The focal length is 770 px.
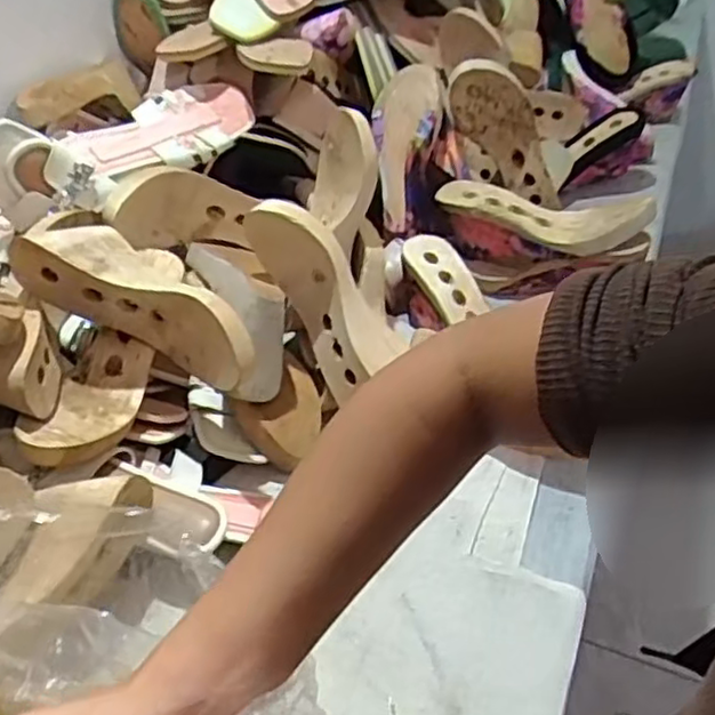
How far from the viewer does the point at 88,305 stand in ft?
2.172

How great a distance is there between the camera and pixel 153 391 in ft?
2.527

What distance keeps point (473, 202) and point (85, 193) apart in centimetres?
41.3

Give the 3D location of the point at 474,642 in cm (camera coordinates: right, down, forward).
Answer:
(9.0, 21.8, 58.8)

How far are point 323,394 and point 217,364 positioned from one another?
4.97 inches

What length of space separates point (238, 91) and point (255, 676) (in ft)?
2.335

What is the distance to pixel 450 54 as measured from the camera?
0.973 metres

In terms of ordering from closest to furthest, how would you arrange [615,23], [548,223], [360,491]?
[360,491] < [548,223] < [615,23]

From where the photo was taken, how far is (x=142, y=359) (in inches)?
27.15

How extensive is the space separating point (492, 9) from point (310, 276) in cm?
57.7

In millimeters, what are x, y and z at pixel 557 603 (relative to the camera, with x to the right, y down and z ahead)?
(158, 194, 606)

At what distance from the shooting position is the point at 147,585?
62.8cm

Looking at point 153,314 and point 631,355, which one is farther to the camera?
point 153,314

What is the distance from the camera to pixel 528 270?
86.7 centimetres

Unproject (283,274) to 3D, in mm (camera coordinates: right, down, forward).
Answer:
(-71, -79, 735)

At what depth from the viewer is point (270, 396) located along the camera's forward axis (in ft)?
2.277

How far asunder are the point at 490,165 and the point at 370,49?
8.55 inches

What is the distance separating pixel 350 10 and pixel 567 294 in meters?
0.768

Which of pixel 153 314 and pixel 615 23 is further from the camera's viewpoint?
pixel 615 23

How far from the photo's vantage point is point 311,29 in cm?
93.1

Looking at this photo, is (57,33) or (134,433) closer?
(134,433)

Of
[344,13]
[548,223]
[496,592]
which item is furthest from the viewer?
[344,13]

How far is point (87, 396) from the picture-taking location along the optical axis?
26.44 inches
